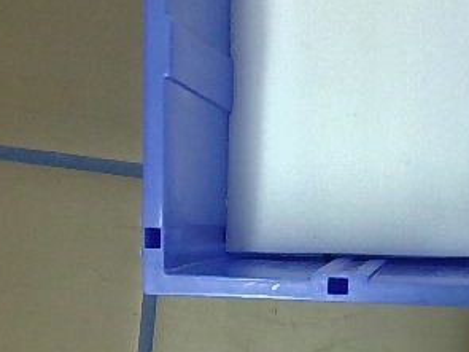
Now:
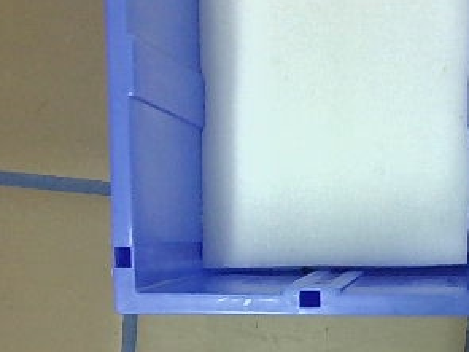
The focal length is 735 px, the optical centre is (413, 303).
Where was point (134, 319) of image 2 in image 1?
[153, 301]
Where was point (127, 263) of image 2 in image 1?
[156, 244]
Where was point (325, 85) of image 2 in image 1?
[354, 73]
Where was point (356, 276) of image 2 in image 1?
[380, 264]
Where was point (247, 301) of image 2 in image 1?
[275, 286]
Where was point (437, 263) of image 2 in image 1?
[458, 255]
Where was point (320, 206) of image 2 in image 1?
[345, 194]
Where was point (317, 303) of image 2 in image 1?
[344, 290]
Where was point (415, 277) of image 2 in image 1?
[438, 268]
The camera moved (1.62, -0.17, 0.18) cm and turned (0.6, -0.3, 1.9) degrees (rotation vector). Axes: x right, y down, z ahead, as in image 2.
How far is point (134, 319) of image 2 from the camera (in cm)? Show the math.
Same point in image 1: (153, 301)
Lens distortion: small
With the camera's turn undone = (153, 301) rotated by (-0.6, 0.3, -1.9) degrees = (158, 317)
Shift in x = 158 - 134 = 24 px
Pixels from centre = 158 - 413 = -255 px
Depth = (focal length * move right - pixels from centre * move ahead) / shift = (735 * 1.62 - (-255) * 0.18) / 24 = (1190.7 - (-45.9)) / 24 = 1236.6 / 24 = 51.5 cm
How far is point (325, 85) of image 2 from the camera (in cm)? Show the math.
Same point in image 1: (354, 73)
Lens distortion: small
With the camera's turn undone = (354, 73) rotated by (-0.6, 0.3, -1.9) degrees = (351, 84)
Shift in x = 351 - 325 = 26 px
Pixels from centre = 351 - 413 = -62 px
Depth = (focal length * move right - pixels from centre * move ahead) / shift = (735 * 1.62 - (-62) * 0.18) / 26 = (1190.7 - (-11.16)) / 26 = 1201.86 / 26 = 46.2 cm
